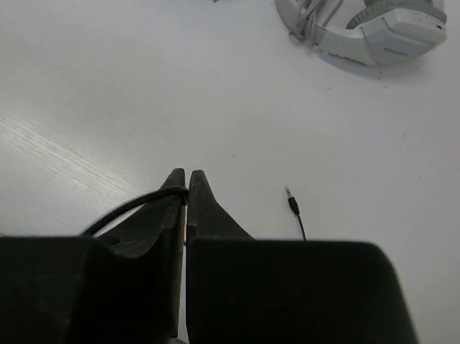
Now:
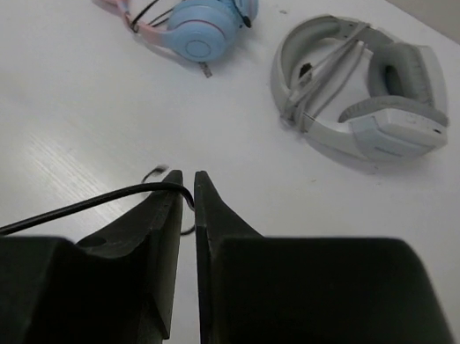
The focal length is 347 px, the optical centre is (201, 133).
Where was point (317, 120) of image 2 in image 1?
[329, 29]
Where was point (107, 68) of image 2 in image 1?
[114, 0]
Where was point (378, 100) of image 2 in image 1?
[386, 2]
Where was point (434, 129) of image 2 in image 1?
[436, 25]
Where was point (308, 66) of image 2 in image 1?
out of view
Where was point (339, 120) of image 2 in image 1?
[348, 27]
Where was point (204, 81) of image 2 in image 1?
[212, 6]
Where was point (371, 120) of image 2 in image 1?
[381, 22]
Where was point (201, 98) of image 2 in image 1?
[212, 23]
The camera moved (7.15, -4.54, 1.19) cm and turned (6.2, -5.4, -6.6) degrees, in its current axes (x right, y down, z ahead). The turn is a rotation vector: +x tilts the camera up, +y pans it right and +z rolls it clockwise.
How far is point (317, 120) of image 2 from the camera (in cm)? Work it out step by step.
Match in image 1: (329, 29)
Lens distortion: small
Corrected for the turn = (329, 29) rotated by (-6.2, 5.4, 6.6) degrees = (373, 83)
Parallax in x = 373 − 317 = 56 px
Pixels from centre = 373 − 201 = 172 px
Depth = (focal length × move right − pixels from centre × move ahead) / parallax = (347 × 7.15 − 172 × 1.19) / 56 = (2481.05 − 204.68) / 56 = 2276.37 / 56 = 40.6 cm
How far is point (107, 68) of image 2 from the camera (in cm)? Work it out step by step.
Match in image 1: (114, 0)
Lens distortion: small
Corrected for the turn = (114, 0) rotated by (-6.2, 5.4, 6.6) degrees = (163, 37)
Parallax in x = 163 − 107 = 56 px
Pixels from centre = 163 − 201 = -38 px
Depth = (focal length × move right − pixels from centre × move ahead) / parallax = (347 × 7.15 − (-38) × 1.19) / 56 = (2481.05 − (-45.22)) / 56 = 2526.27 / 56 = 45.1 cm
